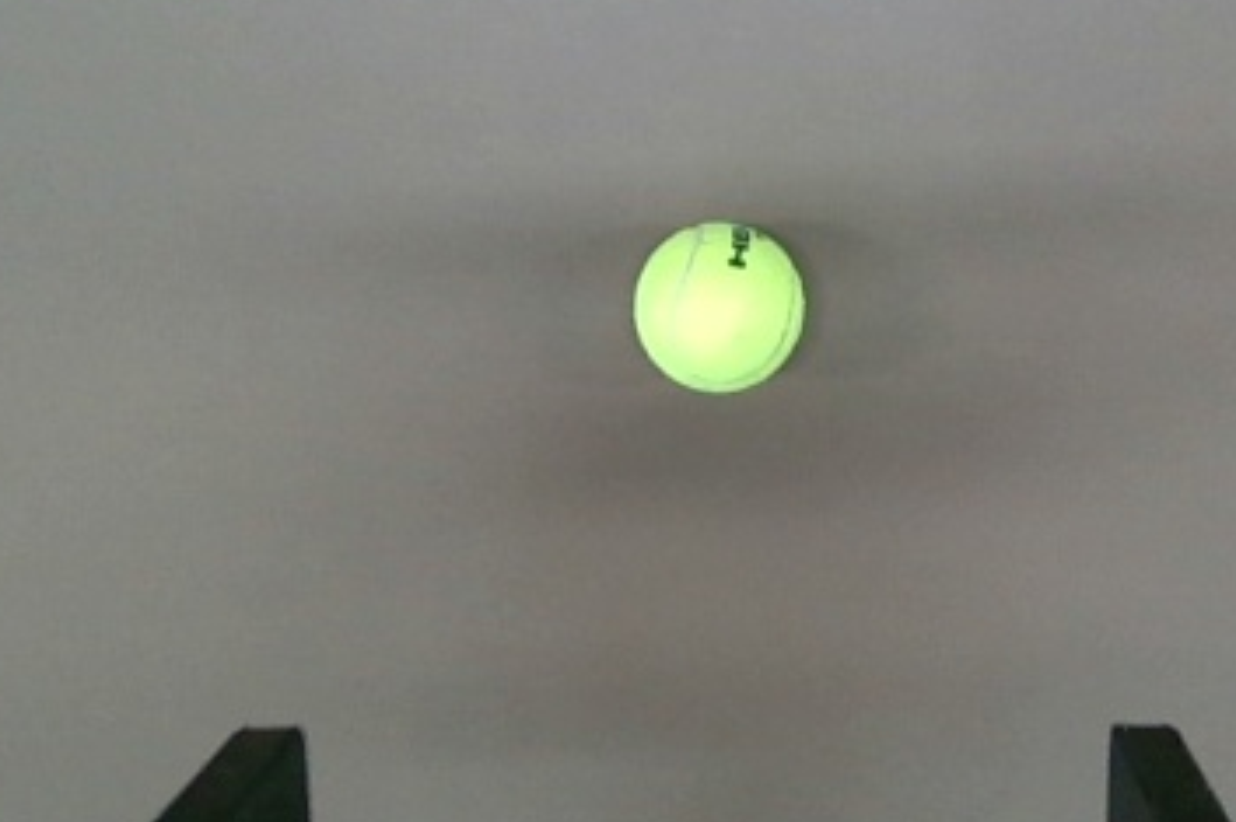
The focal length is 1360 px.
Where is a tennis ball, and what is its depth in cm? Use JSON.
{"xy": [723, 288], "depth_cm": 49.5}
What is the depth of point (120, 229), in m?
0.558
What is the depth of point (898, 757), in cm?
61.0
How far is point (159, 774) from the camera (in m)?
0.608
